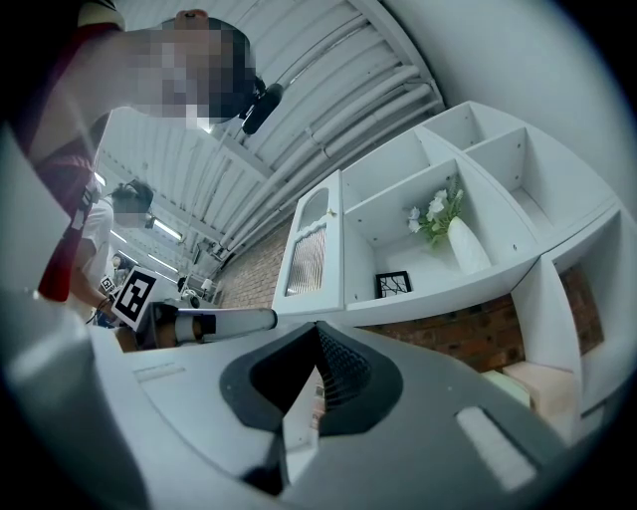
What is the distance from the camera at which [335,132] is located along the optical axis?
1054 millimetres

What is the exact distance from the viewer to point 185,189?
1.877 meters

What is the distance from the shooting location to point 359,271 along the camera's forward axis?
452 mm

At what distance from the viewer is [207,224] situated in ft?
8.395

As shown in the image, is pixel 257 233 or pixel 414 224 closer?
pixel 414 224

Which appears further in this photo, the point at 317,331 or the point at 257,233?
the point at 257,233

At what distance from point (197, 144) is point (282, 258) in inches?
71.39

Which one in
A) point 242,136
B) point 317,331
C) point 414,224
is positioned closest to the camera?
point 317,331

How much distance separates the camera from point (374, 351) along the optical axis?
0.068 metres

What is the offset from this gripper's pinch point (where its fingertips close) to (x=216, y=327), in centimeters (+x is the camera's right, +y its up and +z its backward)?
(-9.2, -2.0, -1.2)

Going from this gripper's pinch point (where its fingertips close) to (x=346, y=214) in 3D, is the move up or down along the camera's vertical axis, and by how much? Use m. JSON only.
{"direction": "up", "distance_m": 0.178}

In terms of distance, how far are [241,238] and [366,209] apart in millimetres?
2203

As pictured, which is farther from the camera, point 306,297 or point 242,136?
point 242,136

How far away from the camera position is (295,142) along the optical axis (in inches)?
55.07

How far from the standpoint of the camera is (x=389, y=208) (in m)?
0.461

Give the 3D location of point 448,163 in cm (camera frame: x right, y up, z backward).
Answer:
(35.8, 24.2, -30.6)

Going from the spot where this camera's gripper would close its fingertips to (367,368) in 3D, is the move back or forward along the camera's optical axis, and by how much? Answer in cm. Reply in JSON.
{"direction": "back", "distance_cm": 4.9}

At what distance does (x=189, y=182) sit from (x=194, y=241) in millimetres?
1878

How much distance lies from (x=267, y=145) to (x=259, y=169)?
28.6cm

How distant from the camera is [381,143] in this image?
3.371 feet

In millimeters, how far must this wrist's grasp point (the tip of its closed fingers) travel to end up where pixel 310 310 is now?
288

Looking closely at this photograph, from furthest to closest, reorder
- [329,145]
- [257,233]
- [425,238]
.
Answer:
[257,233], [329,145], [425,238]

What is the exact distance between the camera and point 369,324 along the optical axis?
489 mm

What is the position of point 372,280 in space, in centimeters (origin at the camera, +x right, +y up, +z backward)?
(18.7, -10.3, -50.7)

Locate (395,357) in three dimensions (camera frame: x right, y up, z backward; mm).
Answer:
(38, -53, -61)

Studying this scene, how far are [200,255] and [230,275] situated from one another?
136.4 centimetres

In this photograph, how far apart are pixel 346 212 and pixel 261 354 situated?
1.607 feet
